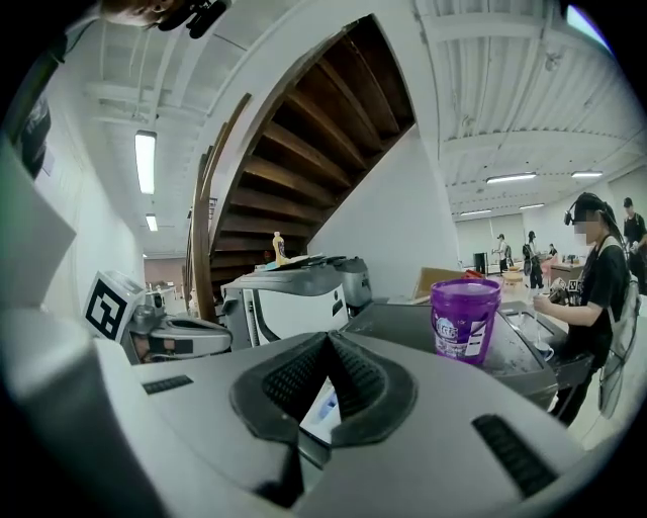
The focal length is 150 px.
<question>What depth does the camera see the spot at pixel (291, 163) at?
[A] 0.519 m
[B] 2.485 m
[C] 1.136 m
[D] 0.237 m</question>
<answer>[C] 1.136 m</answer>
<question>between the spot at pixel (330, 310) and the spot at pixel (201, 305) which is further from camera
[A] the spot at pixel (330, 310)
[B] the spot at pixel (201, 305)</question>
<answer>[B] the spot at pixel (201, 305)</answer>
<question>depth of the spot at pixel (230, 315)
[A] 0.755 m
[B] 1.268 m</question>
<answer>[A] 0.755 m</answer>
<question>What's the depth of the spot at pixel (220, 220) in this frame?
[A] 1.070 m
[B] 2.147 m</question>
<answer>[A] 1.070 m</answer>
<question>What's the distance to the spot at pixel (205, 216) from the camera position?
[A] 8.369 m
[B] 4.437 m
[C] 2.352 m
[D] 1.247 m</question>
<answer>[D] 1.247 m</answer>
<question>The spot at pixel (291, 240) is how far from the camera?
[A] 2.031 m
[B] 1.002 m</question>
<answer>[A] 2.031 m</answer>
